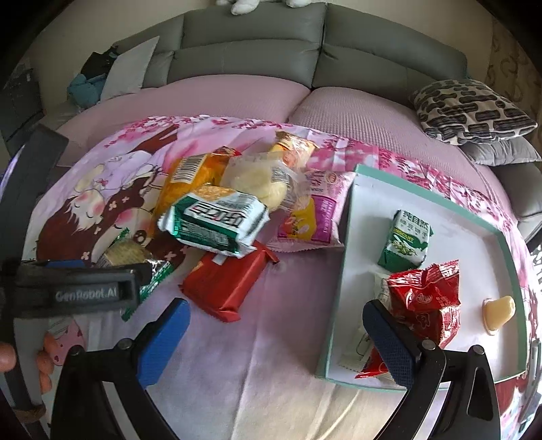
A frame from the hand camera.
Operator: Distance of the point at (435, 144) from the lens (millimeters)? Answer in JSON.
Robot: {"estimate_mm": 368}
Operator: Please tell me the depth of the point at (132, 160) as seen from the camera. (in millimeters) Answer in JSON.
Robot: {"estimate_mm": 253}
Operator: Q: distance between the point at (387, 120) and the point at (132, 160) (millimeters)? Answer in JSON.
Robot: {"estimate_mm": 565}
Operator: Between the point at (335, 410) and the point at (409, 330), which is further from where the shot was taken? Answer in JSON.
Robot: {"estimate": "point at (335, 410)"}
